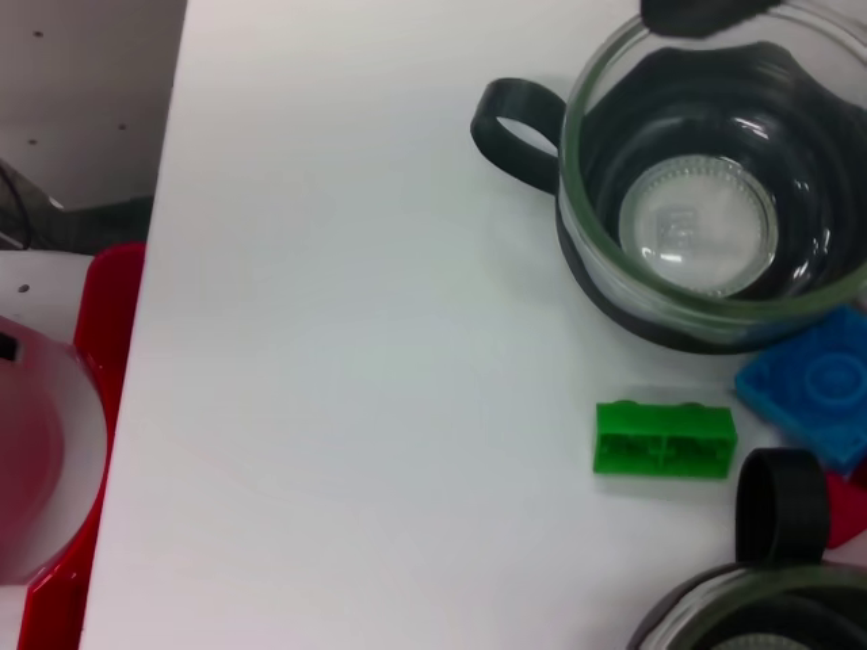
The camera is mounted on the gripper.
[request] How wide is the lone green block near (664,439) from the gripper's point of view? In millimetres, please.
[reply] 18
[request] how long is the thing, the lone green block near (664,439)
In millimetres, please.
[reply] 32
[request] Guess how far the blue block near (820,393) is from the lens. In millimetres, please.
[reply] 196
